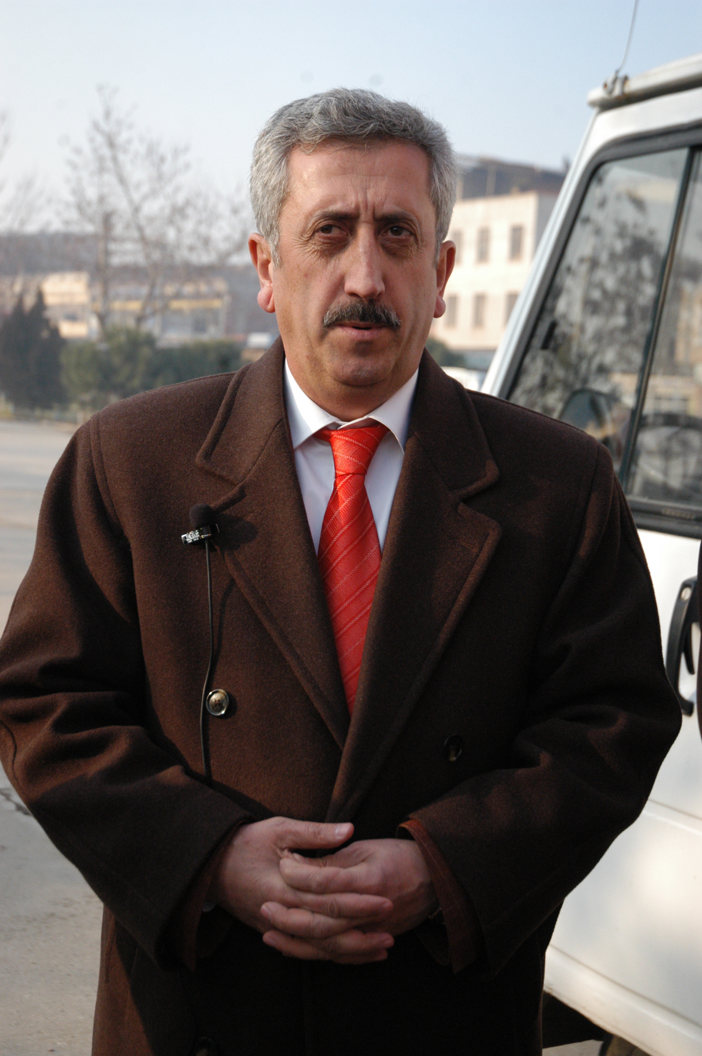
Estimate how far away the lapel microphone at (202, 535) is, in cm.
147.7
